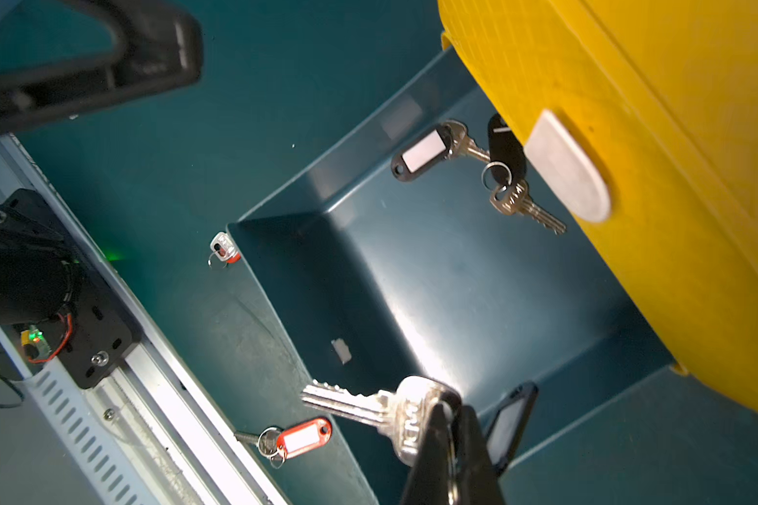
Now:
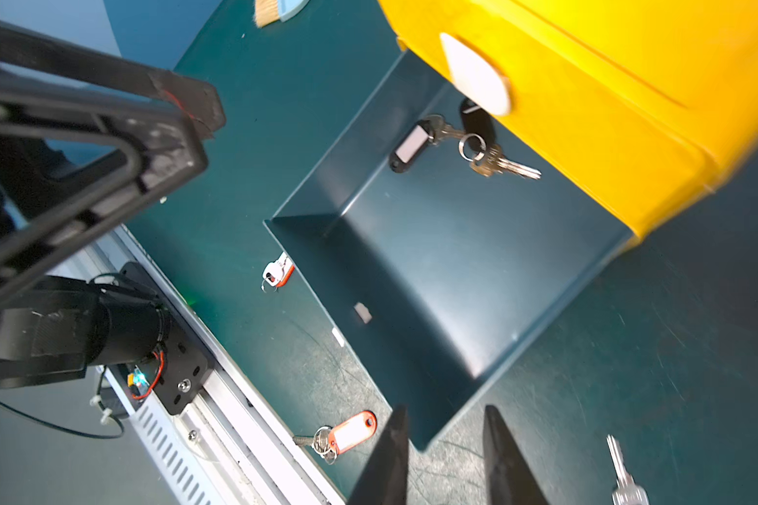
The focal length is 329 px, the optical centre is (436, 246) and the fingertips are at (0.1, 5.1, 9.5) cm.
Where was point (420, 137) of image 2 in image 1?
[434, 146]
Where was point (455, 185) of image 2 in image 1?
[467, 216]
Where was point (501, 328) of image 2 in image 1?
[491, 384]
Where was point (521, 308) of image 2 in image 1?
[516, 369]
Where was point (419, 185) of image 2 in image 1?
[424, 202]
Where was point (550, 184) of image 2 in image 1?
[574, 245]
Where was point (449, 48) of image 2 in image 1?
[542, 122]
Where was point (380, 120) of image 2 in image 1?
[391, 113]
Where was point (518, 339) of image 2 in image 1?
[507, 398]
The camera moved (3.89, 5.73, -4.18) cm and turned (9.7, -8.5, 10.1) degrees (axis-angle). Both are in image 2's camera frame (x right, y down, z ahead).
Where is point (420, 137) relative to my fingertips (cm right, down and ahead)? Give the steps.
Same point in image 1: (434, 146)
Lens distortion: small
Without the rotation = (434, 146) rotated by (-9.7, 8.5, -10.1) degrees = (470, 201)
Disparity in y = 201 - 137 = 64 px
Pixels from centre = 201 - 246 = -45 px
Depth = (focal length * move down - pixels from centre * move ahead) / disparity = (329 * 5.73 - (-45) * (-4.18)) / 64 = (1885.17 - 188.1) / 64 = 1697.07 / 64 = 26.5 cm
Right of the camera: about -1.3 cm
Down from the camera: about -8.2 cm
From the fingertips = (right, down, depth) - fingertips = (-1.3, -8.2, 26.5) - (0.1, 5.1, 9.5) = (-1.4, -13.3, 17.0) cm
Between the fingers? no
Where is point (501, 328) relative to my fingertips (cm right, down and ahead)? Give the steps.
Same point in image 1: (491, 384)
Lens distortion: small
Without the rotation = (491, 384) rotated by (-9.7, 8.5, -10.1) degrees = (583, 445)
Disparity in y = 445 - 328 = 117 px
Pixels from centre = 445 - 246 = 199 px
Depth = (focal length * move down - pixels from centre * move ahead) / disparity = (329 * 5.73 - 199 * (-4.18)) / 117 = (1885.17 - (-831.82)) / 117 = 2716.99 / 117 = 23.2 cm
Right of the camera: about 4.6 cm
Down from the camera: about 5.4 cm
From the fingertips = (right, down, depth) - fingertips = (4.6, 5.4, 23.2) - (0.1, 5.1, 9.5) = (4.5, 0.3, 13.7) cm
Between the fingers? no
